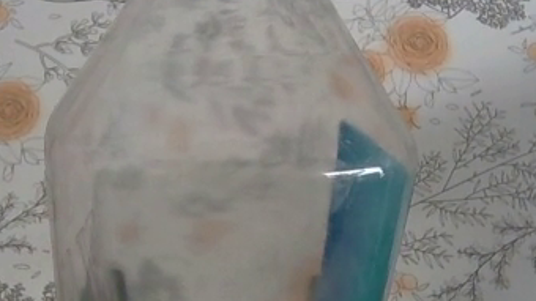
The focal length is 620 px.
Distance from the fingertips to the bottle located at (229, 150): 7.9cm.
